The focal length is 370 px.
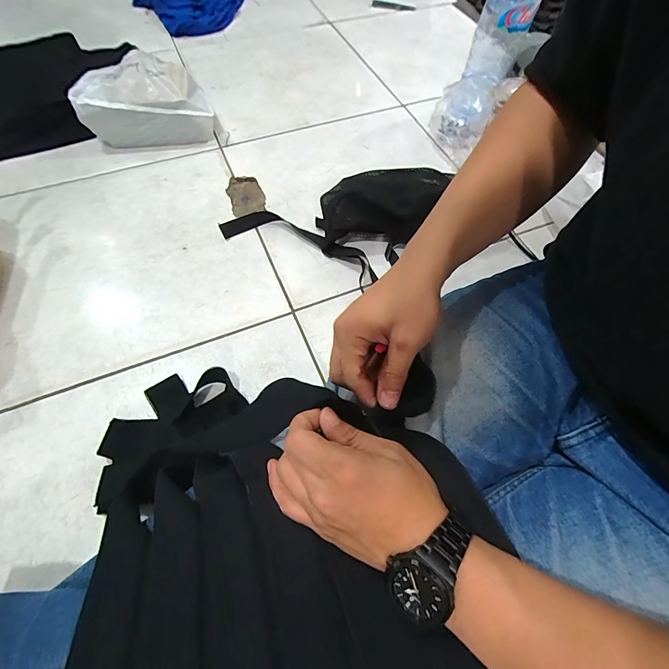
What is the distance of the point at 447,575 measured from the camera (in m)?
0.218

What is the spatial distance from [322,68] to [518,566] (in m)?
0.989

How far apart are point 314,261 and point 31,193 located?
0.499 m

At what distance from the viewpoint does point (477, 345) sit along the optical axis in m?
0.337

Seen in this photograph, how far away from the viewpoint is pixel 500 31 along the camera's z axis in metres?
0.622

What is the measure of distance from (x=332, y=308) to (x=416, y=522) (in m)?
0.347

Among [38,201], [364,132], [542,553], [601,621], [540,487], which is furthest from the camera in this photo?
[364,132]

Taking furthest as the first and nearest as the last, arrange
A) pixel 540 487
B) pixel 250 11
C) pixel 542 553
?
pixel 250 11
pixel 540 487
pixel 542 553

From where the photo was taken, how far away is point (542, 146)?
312mm

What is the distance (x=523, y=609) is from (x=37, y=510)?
473 millimetres

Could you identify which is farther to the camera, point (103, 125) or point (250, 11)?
point (250, 11)

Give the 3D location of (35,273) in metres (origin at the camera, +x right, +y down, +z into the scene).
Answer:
(-0.441, -0.090, 0.549)

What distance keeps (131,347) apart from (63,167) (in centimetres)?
40.2

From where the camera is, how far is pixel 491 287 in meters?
0.382

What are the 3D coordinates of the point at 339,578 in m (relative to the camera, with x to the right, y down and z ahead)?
(0.004, 0.185, 0.282)

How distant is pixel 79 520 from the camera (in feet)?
1.315

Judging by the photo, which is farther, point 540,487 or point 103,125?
point 103,125

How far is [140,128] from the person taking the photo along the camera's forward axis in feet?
2.185

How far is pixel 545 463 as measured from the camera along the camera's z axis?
13.13 inches

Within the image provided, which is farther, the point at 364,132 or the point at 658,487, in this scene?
the point at 364,132

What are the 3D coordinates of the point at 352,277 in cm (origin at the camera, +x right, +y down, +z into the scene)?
(2.8, -8.6, 56.3)

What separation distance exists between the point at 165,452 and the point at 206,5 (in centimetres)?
113.7

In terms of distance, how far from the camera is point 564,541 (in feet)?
0.877
